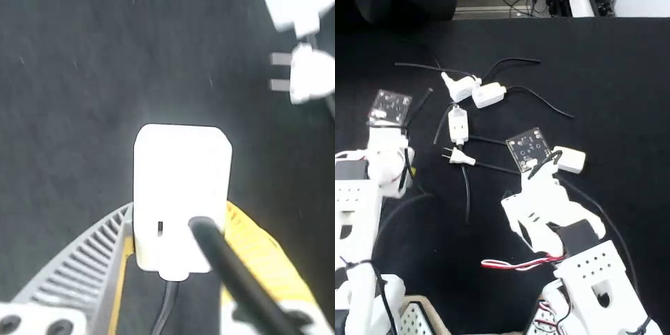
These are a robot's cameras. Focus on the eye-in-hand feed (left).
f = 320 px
The object referred to as the white socket seen at (181, 181) is roughly 6 cm long.
The true width of the white socket seen at (181, 181) is 3 cm.
